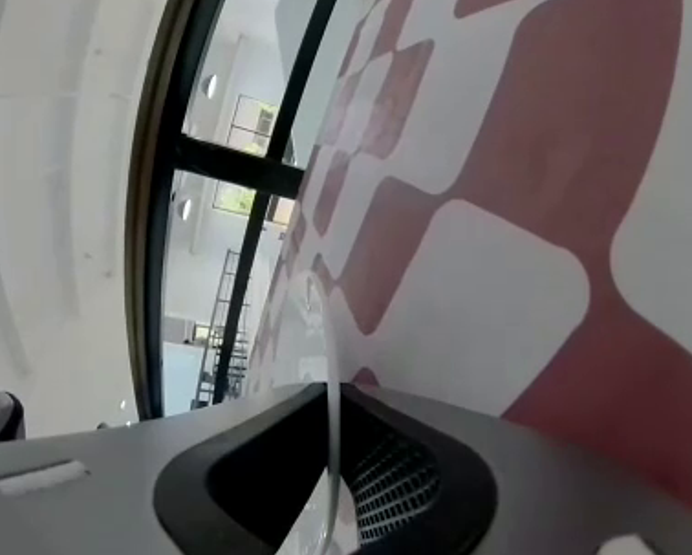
> Depth reading at the point at <528, 147>? [cm] Roughly is fine. Write numbers in words.
Seven centimetres
> Estimate how far from the lens the point at <180, 162> is. [cm] Roughly is fine. Write numbers in words.
Thirty-nine centimetres
> Is the point at <370, 301> or the point at <145, 392> the nearer one?
The point at <370, 301>
> In this image, is the point at <484, 66> over 19 centimetres away from the camera? Return a boolean.
False
